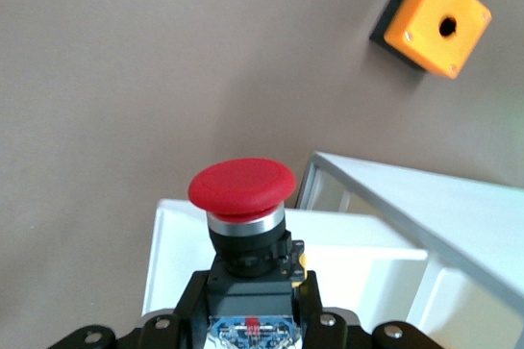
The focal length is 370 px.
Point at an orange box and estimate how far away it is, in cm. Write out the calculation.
Position in the image: (439, 23)
Edge pixels: (403, 1), (475, 44)
Apparent span = sqrt((475 - 403)**2 + (44 - 1)**2) = 84 px
Real span ~ 8.7 cm
Depth = focal length * real span / apparent span = 370 * 8.7 / 84 = 38.3 cm
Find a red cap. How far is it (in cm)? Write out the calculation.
Position in the image: (242, 190)
Edge pixels: (190, 200), (294, 180)
Apparent span = sqrt((294 - 190)**2 + (200 - 180)**2) = 106 px
Real span ~ 3.9 cm
Depth = focal length * real span / apparent span = 370 * 3.9 / 106 = 13.6 cm
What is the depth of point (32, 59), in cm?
32.4
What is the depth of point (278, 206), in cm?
13.9
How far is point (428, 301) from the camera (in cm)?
24.7
